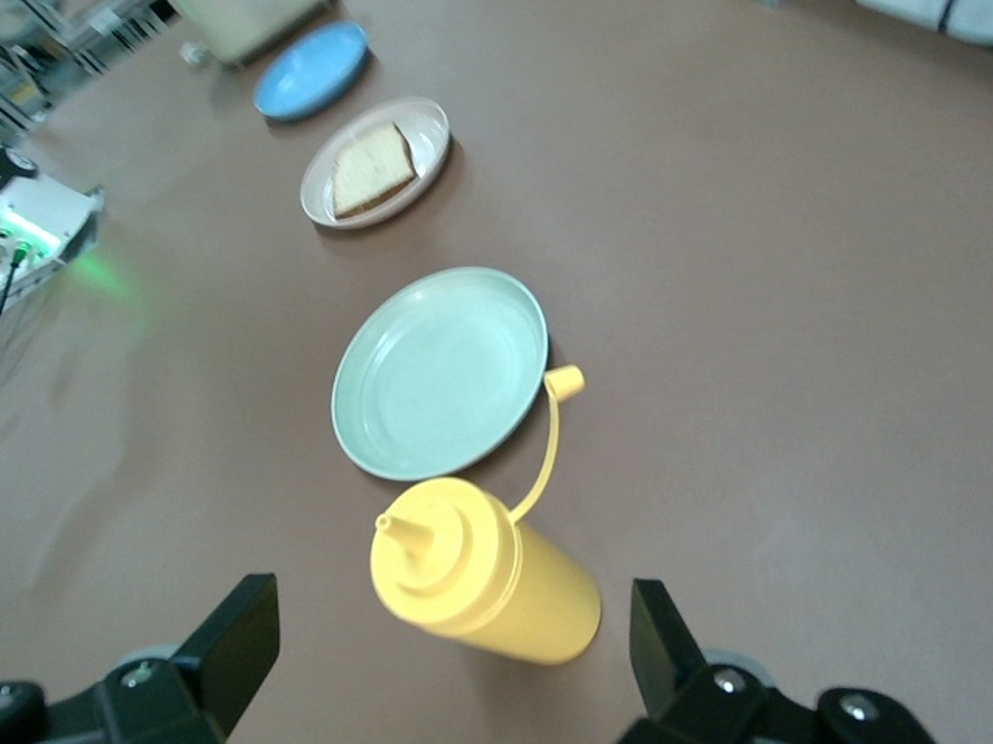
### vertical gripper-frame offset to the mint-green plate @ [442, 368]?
up by 0.025 meters

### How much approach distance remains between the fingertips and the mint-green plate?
0.353 meters

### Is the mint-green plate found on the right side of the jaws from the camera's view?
no

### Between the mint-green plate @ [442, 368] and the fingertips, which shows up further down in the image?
the fingertips

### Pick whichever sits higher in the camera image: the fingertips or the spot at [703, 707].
the fingertips

